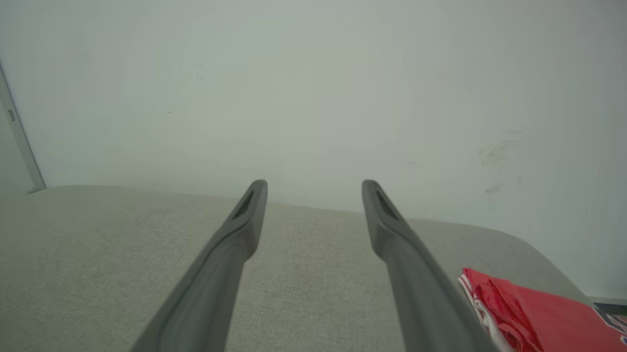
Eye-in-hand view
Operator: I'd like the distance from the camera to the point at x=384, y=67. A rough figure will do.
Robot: 527 millimetres
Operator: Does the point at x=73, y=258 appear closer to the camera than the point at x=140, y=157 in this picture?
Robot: Yes
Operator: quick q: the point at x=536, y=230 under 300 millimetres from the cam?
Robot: No
